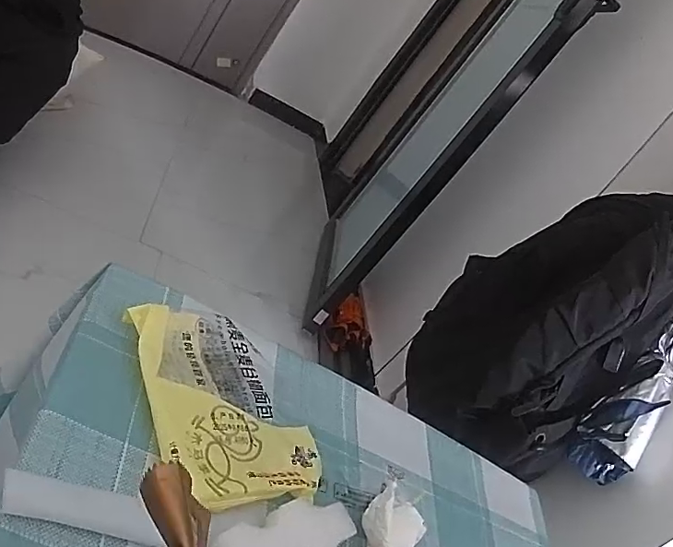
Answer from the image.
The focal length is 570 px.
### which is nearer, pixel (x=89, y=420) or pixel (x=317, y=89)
pixel (x=89, y=420)

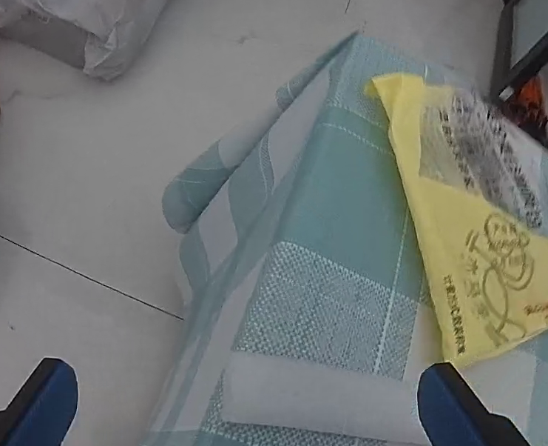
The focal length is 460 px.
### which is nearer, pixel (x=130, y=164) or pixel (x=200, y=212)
pixel (x=200, y=212)

